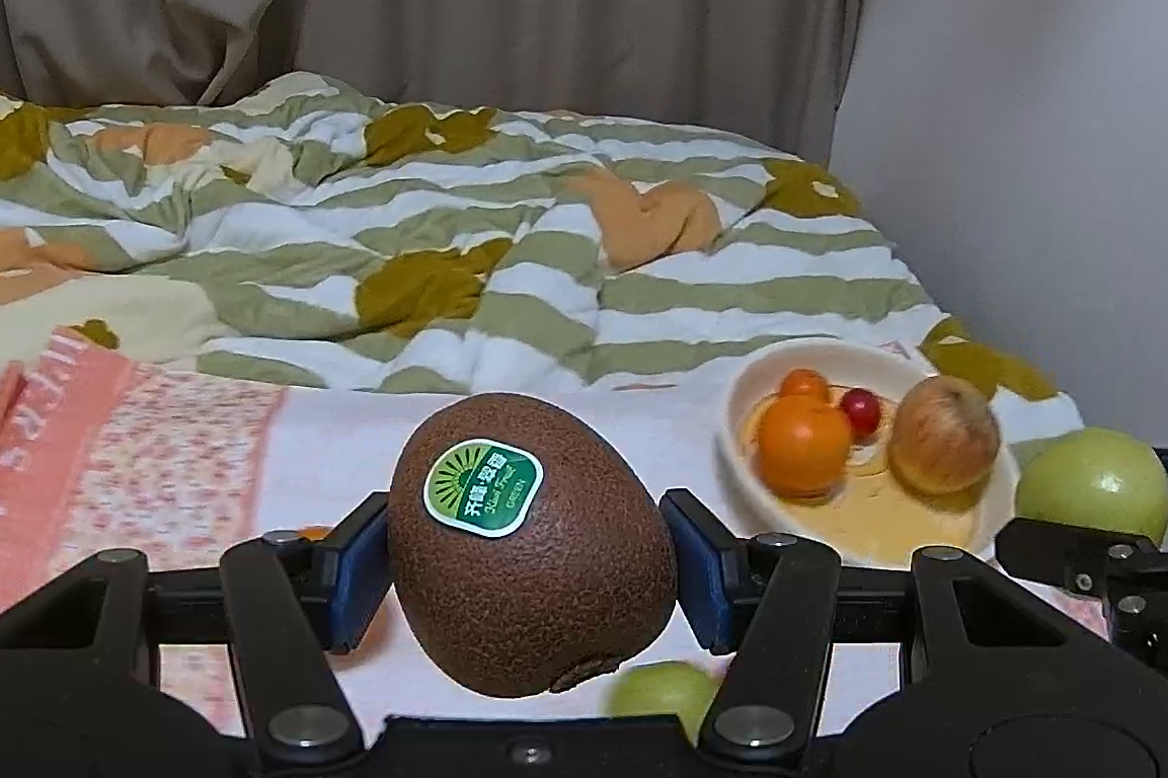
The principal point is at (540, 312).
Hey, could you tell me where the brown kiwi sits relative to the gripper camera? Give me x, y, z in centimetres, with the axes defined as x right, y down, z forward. (-0.1, 4.5, 11.8)
